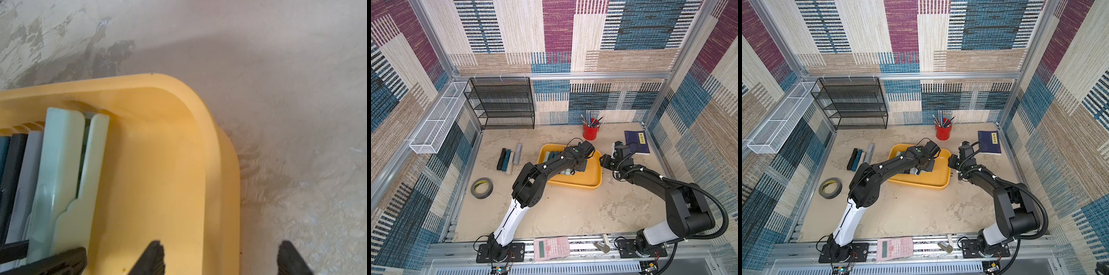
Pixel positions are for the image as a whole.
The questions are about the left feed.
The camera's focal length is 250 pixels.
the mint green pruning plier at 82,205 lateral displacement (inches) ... 4.3 left
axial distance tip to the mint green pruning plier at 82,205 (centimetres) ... 8.5
